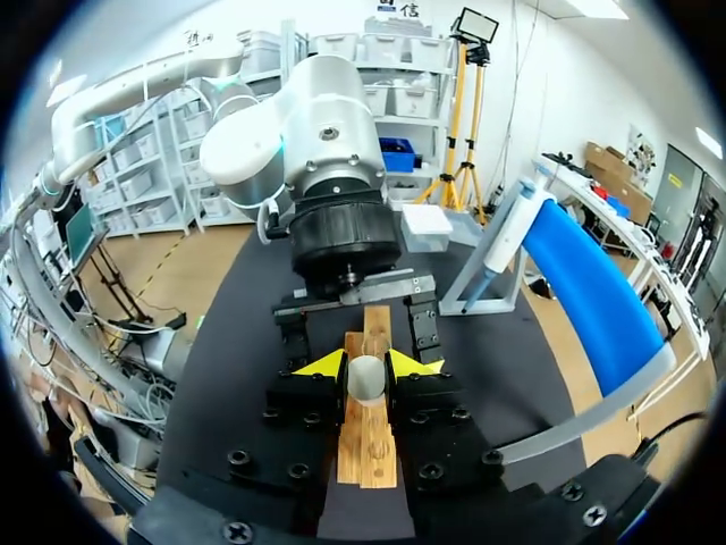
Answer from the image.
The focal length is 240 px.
Operator: For this image, is the rack at pixel [370, 443] less than 2 ft away from the camera?
Robot: Yep
Operator: How far into the scene is point [361, 60], counting from the camera? A rough figure will do. Answer in a sentence.
Robot: The distance from the camera to point [361, 60] comes out to 4 ft.
Operator: depth check: the pipette at pixel [514, 226] beyond point [528, 132]?
Robot: Nope
